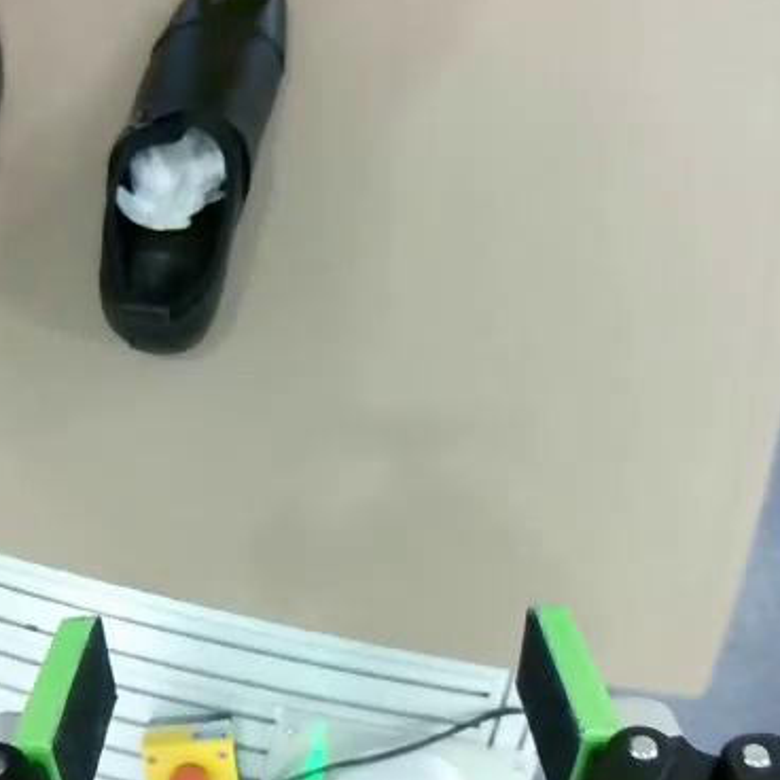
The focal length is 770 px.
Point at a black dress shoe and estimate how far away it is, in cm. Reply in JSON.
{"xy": [213, 77], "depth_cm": 40.9}
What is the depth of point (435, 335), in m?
0.491
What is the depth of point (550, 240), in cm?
49.6
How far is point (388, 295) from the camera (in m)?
0.489
